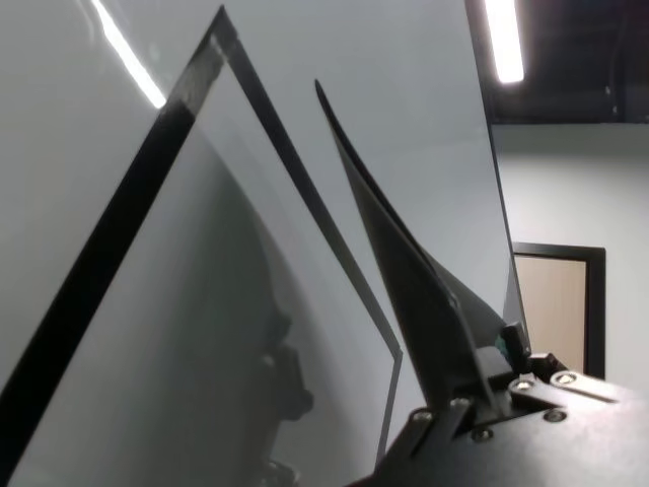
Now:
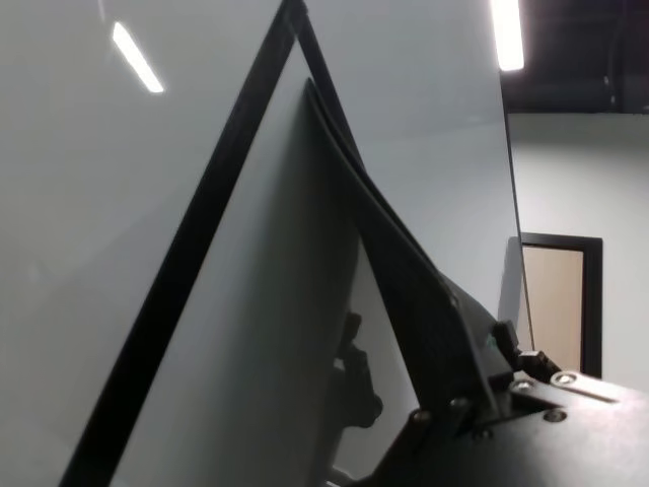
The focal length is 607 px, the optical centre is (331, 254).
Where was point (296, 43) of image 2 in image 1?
[226, 65]
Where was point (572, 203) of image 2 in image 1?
[574, 213]
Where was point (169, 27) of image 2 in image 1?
[83, 53]
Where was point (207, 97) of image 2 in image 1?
[125, 115]
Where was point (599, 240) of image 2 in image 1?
[602, 250]
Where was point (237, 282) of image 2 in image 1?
[161, 284]
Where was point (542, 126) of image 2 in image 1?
[543, 137]
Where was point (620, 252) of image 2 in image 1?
[622, 261]
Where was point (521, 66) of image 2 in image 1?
[521, 78]
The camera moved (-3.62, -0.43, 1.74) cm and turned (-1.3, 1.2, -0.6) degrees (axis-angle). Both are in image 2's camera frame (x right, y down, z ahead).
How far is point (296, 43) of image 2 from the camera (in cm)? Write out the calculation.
Match in image 1: (226, 65)
Lens distortion: small
Without the rotation = (226, 65) rotated by (1.3, -1.2, 0.6) degrees = (214, 48)
Shift in x = 214 - 296 = -82 px
Pixels from centre = 214 - 331 = -117 px
Depth = (focal length * move right - pixels from centre * move ahead) / shift = (607 * (-3.62) - (-117) * 1.74) / (-82) = (-2197.34 - (-203.58)) / (-82) = -1993.76 / (-82) = 24.3 cm
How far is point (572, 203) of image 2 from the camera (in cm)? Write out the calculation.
Match in image 1: (574, 213)
Lens distortion: small
Without the rotation = (574, 213) rotated by (1.3, -1.2, 0.6) degrees = (560, 202)
Shift in x = 560 - 572 = -12 px
Pixels from centre = 560 - 331 = 229 px
Depth = (focal length * move right - pixels from centre * move ahead) / shift = (607 * (-3.62) - 229 * 1.74) / (-12) = (-2197.34 - 398.46) / (-12) = -2595.8 / (-12) = 216.3 cm
